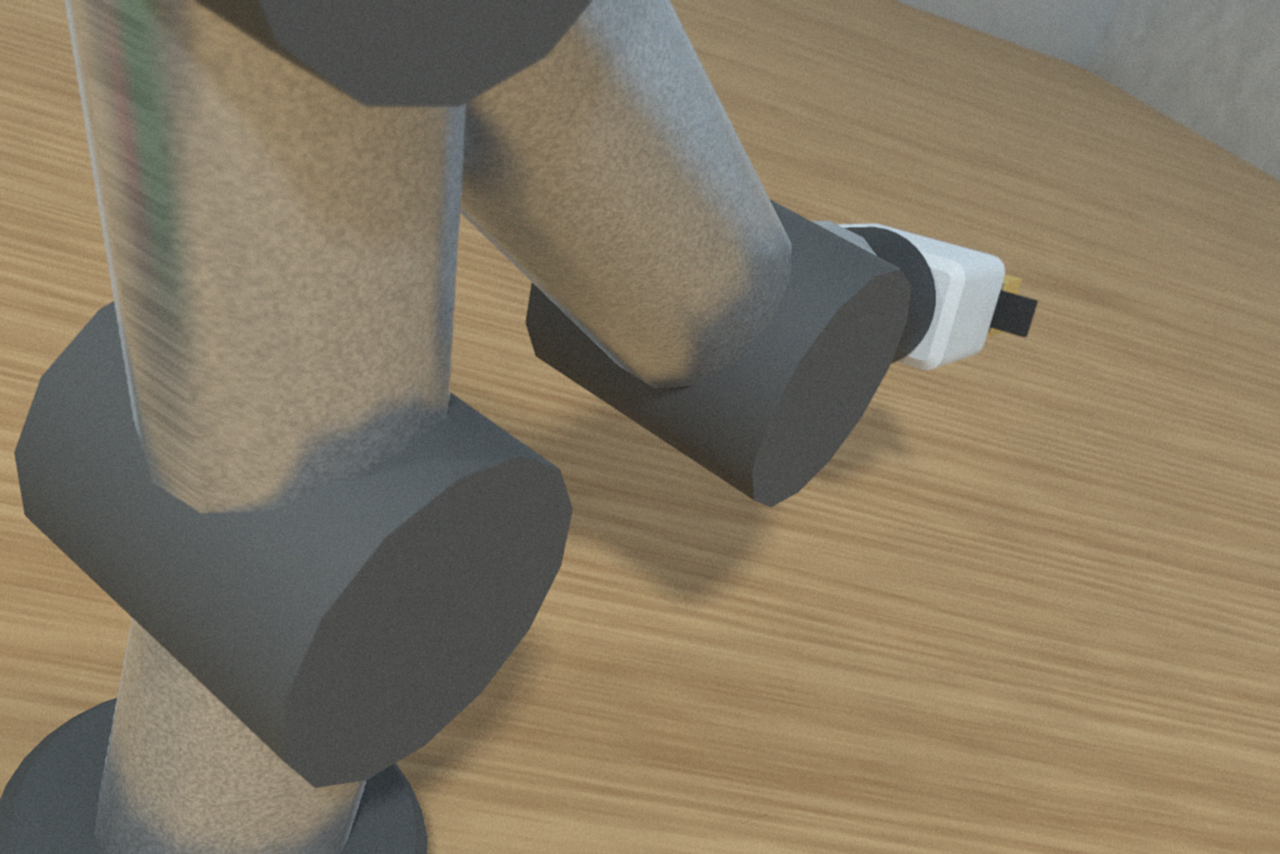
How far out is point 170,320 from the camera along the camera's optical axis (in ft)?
0.647

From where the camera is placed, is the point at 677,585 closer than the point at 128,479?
No

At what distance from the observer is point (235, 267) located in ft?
0.615

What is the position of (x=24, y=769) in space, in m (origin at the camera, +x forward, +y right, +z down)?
(0.298, -0.149, 0.083)

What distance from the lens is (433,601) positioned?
0.240 meters

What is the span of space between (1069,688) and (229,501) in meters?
0.445

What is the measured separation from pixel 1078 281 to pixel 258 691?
1180mm

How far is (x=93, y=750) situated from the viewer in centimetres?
30.8

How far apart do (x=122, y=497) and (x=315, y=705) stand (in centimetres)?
5.5

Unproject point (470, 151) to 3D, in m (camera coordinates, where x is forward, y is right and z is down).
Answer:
(0.217, -0.030, -0.048)

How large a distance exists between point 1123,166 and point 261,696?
7.096 feet

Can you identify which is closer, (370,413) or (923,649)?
(370,413)

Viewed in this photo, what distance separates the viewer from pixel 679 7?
200.4 centimetres

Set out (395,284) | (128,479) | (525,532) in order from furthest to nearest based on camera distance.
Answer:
(525,532) → (128,479) → (395,284)

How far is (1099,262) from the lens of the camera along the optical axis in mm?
1378

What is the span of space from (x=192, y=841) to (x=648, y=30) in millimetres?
195

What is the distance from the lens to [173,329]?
198 mm

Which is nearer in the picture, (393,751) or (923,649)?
(393,751)

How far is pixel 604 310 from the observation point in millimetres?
288

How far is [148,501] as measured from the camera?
0.758 ft

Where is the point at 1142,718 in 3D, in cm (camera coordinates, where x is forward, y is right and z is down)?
(55.8, 22.8, 13.2)

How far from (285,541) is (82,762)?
12.9 centimetres

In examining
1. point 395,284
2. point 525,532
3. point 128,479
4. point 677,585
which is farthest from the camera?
point 677,585
